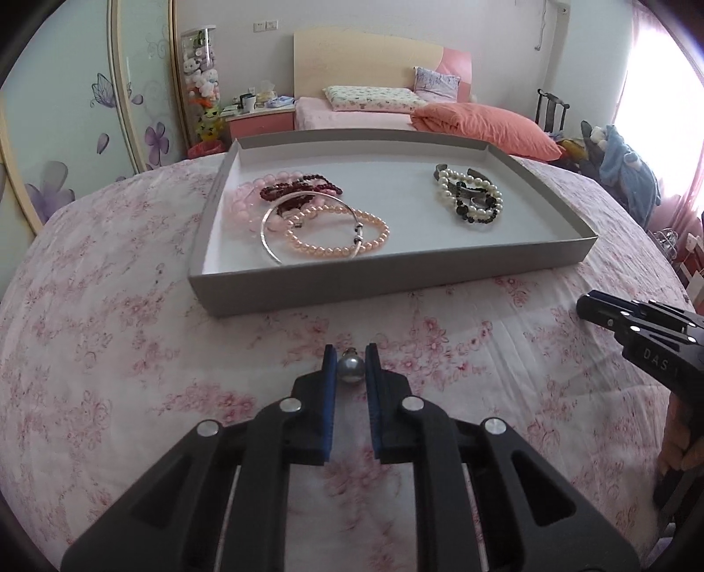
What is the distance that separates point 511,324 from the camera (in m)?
0.151

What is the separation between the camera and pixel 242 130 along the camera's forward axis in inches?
58.46

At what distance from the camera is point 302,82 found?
1527 mm

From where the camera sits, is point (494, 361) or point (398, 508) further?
point (494, 361)

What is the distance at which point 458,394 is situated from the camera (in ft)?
0.400

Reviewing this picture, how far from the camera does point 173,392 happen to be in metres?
0.110

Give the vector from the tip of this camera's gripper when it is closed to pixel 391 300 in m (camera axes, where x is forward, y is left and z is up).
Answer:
(0.028, -0.024, 0.027)

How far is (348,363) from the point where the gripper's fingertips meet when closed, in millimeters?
9

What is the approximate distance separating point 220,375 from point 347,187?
189 millimetres

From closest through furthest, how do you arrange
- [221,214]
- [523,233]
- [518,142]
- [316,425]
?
[316,425] < [221,214] < [523,233] < [518,142]

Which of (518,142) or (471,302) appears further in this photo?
(518,142)

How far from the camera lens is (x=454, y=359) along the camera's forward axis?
13.5 cm

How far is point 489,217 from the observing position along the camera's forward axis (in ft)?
0.707

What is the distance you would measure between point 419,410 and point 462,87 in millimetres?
2557

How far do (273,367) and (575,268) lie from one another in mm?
270

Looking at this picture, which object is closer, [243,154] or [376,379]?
[376,379]

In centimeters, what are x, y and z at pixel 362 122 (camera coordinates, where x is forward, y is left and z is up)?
(128.6, -6.2, 90.4)

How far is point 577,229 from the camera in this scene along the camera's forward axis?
7.82 inches

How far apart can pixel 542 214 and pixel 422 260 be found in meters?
0.215

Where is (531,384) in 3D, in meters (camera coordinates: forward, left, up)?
(0.124, -0.104, -0.057)

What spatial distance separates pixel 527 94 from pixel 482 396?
10.797ft

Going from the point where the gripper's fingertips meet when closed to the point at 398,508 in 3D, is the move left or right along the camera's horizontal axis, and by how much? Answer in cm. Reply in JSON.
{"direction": "right", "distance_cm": 2.0}

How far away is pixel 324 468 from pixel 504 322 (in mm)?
134

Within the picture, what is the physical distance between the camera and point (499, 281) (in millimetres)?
174

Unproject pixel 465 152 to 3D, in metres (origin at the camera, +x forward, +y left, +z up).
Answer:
(0.305, -0.152, 0.179)

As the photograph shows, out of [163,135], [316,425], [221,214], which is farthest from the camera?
[163,135]

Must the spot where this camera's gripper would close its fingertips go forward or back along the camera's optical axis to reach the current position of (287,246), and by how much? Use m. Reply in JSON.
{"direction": "forward", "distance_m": 0.051}
